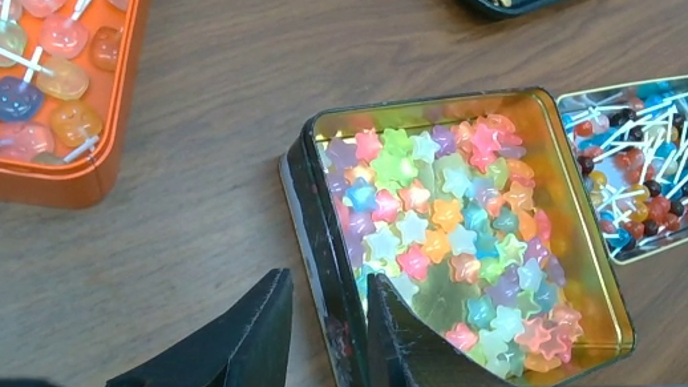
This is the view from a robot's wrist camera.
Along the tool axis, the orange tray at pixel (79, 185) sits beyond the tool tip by 0.073 m.
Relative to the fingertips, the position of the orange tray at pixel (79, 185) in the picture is higher.
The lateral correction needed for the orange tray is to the left.
